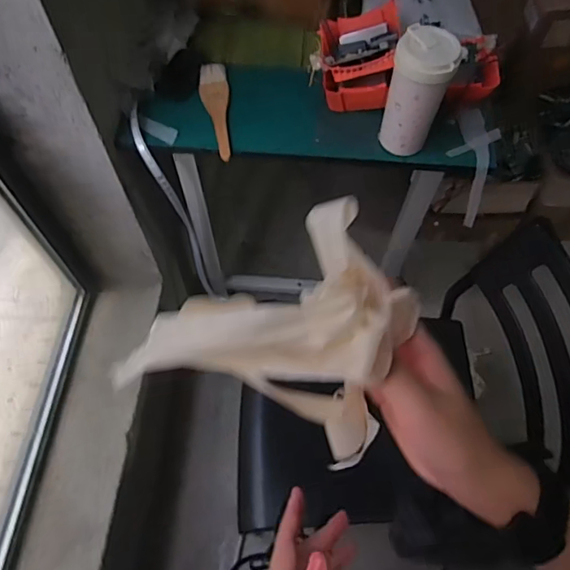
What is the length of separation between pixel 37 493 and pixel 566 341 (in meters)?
0.909

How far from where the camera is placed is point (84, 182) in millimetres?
824

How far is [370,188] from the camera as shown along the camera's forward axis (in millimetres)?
1398

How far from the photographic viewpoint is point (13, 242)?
0.812m

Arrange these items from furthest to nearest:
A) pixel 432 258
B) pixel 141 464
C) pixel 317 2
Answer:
pixel 432 258
pixel 141 464
pixel 317 2

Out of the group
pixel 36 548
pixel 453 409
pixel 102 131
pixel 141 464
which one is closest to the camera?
pixel 453 409

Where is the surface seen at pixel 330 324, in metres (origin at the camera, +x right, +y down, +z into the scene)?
(0.020, 0.017, 0.223)

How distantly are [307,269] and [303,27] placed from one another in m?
0.832

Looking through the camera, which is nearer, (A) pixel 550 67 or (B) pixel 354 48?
(B) pixel 354 48

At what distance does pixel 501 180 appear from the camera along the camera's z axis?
1311 millimetres

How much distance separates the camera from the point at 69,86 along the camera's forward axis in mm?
635

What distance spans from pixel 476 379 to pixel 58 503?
3.175 feet

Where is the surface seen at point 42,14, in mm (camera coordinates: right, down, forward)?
(-275, -308, 545)

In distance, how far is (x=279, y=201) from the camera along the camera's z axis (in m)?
1.574

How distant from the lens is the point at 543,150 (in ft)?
4.511

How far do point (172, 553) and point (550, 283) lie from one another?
97.8 cm

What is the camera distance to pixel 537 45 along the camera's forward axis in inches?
54.70

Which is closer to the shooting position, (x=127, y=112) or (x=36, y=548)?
(x=127, y=112)

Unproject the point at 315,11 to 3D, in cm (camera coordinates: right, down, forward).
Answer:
(5.4, -47.6, 83.2)

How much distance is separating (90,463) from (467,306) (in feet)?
3.258

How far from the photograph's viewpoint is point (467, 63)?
2.589ft

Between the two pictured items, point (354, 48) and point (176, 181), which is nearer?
point (354, 48)

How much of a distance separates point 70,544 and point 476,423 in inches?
34.40
